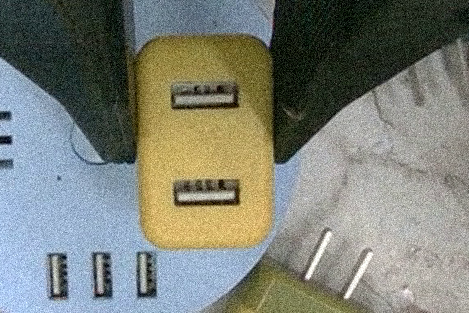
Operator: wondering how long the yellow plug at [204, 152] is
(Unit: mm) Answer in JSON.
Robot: {"result_mm": 40}
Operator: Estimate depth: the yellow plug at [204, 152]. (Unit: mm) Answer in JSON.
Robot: {"result_mm": 132}
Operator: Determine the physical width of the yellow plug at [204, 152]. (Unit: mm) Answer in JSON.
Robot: {"result_mm": 25}
